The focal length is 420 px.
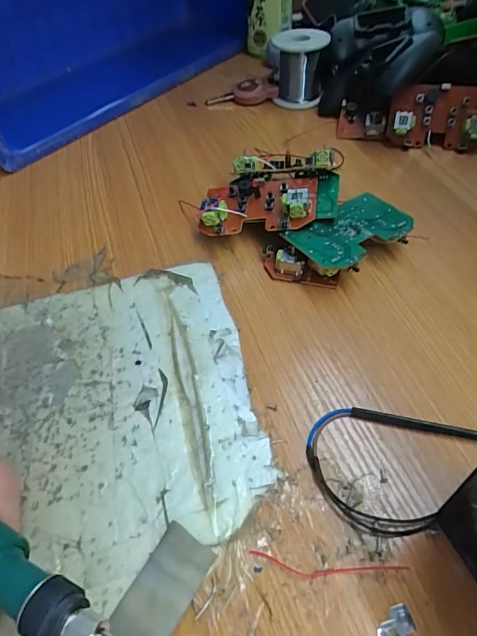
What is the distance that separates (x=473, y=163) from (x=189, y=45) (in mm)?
498

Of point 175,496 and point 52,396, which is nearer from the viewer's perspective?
point 175,496

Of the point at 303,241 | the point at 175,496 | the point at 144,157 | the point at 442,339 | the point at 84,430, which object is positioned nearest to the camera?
the point at 175,496

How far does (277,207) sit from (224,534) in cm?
22.3

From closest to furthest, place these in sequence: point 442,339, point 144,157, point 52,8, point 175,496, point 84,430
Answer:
1. point 175,496
2. point 84,430
3. point 442,339
4. point 144,157
5. point 52,8

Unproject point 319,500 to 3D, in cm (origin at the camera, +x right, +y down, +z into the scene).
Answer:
(4.0, 9.1, 21.1)

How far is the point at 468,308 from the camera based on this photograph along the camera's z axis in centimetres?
28.4

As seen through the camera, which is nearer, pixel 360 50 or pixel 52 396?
pixel 52 396

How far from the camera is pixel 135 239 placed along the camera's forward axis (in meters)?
0.352

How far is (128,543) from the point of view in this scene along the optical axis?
0.202 m

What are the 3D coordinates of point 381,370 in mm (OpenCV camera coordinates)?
(86, 32, 255)

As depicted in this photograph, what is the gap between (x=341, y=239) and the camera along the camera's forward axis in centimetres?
30.4

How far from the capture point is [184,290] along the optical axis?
1.007ft

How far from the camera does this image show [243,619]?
18.1 cm

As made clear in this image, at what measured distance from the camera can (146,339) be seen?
0.919ft

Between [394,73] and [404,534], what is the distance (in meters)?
0.386

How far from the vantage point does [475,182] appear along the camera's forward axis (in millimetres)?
398

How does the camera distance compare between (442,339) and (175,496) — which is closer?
(175,496)

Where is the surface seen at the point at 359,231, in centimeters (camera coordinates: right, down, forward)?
(8.8, -6.3, 30.9)

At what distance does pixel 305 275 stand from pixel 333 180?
0.085 m

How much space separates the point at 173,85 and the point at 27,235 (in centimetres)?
31.0

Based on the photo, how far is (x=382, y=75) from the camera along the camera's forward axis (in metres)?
0.404

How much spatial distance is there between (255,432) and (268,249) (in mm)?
143
